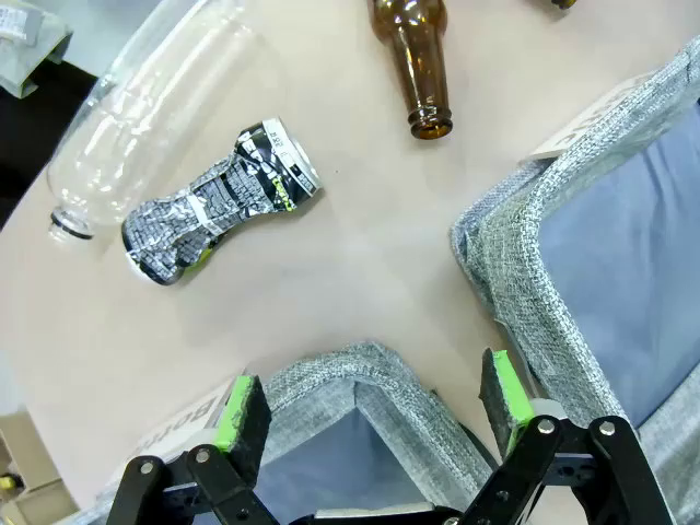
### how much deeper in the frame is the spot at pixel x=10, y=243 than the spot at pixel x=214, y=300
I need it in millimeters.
47mm

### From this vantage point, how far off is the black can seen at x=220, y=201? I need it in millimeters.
229mm

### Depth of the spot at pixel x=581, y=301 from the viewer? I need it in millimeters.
219mm

